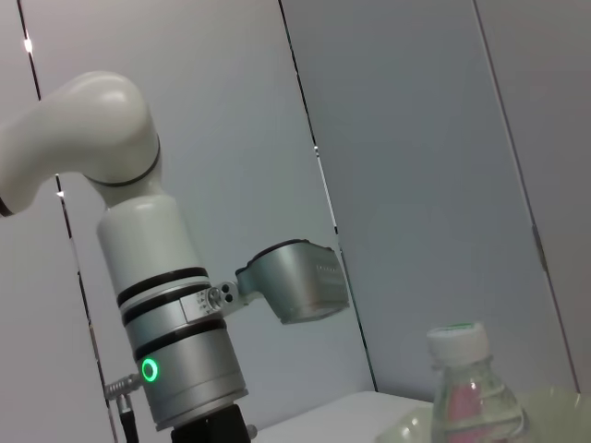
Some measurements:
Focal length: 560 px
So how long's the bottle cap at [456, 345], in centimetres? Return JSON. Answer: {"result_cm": 3.2}
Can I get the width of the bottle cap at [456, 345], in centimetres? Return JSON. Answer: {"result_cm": 2.3}
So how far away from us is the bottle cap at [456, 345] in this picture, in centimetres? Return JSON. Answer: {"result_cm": 30.3}
